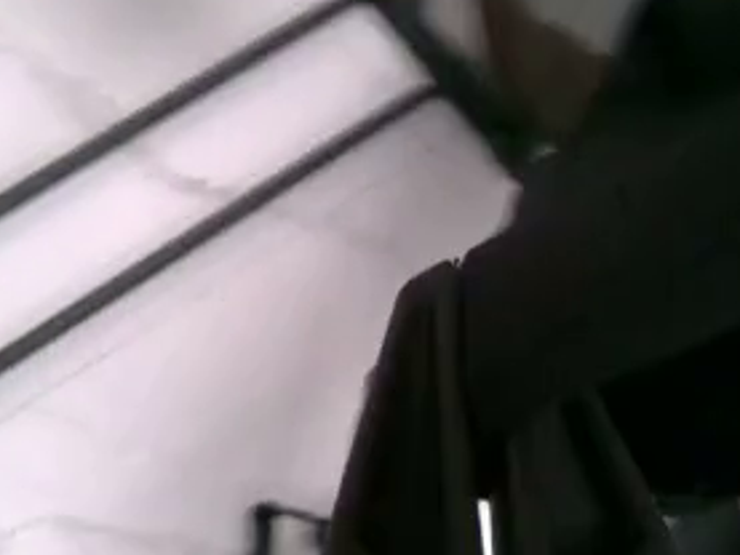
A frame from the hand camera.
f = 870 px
Ranking the point at (172, 454) and the point at (57, 76) by depth, the farther comes out as the point at (57, 76).
The range from the camera to the point at (36, 396) is 79 cm.
From where the picture was taken, the point at (17, 110) is about 89 cm away.
